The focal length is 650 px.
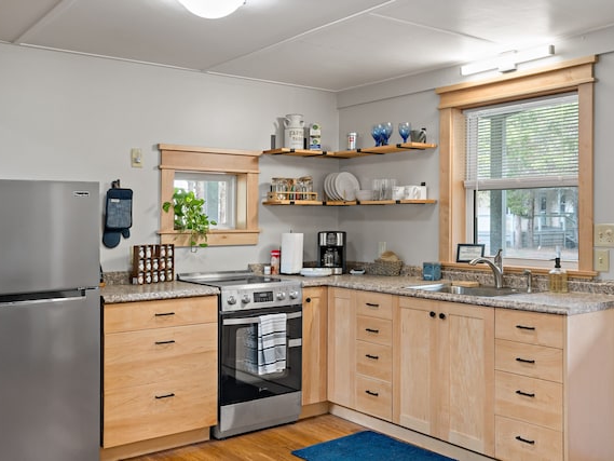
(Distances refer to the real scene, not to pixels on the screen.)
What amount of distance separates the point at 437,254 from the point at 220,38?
2050 mm

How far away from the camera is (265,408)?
13.4 feet

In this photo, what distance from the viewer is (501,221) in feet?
14.0

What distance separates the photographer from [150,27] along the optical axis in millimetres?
3426

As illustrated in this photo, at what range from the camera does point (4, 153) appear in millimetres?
3732

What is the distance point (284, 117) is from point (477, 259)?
1859 millimetres

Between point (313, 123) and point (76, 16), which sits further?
point (313, 123)

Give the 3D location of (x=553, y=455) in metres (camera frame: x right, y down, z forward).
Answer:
(1.16, 1.05, 3.09)

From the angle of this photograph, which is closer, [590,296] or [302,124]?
[590,296]

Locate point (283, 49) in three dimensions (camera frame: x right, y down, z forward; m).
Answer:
(-0.14, -1.07, 3.85)

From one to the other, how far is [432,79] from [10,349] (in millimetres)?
3092

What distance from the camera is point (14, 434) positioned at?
317 cm

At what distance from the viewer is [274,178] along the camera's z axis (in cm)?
482

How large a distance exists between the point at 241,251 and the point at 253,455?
154 cm

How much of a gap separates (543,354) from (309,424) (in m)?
1.70

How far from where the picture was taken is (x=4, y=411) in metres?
3.15

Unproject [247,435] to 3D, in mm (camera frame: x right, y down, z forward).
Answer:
(-364, 1257, 4002)

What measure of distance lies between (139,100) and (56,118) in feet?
1.82

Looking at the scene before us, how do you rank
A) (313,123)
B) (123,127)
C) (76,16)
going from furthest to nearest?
(313,123), (123,127), (76,16)

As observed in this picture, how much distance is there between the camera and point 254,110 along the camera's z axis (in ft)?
15.6

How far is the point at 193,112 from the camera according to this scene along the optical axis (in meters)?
4.46

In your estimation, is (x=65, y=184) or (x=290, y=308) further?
(x=290, y=308)

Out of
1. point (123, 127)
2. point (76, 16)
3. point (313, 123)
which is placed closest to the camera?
point (76, 16)
